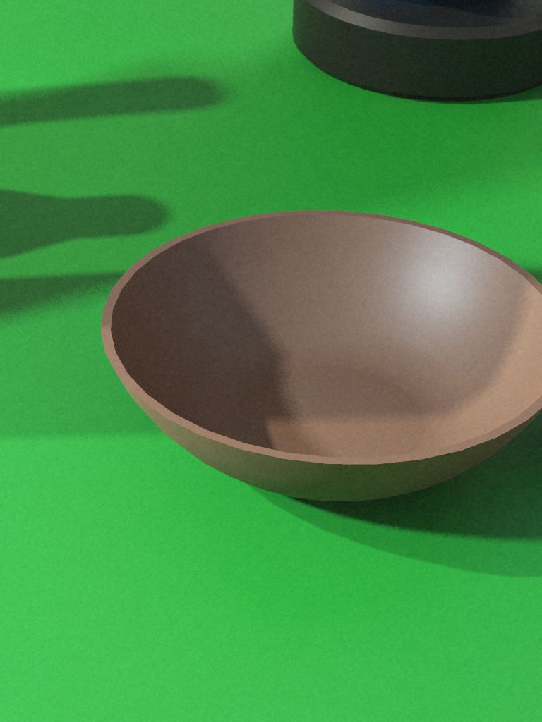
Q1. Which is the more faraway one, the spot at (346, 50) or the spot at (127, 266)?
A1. the spot at (346, 50)

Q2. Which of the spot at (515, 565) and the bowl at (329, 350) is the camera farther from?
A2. the bowl at (329, 350)

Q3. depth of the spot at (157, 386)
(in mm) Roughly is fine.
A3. around 498 mm

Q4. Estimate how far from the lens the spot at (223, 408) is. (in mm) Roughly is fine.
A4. around 514 mm

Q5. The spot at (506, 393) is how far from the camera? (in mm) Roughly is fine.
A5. around 502 mm

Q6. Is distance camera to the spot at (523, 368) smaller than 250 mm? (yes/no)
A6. no

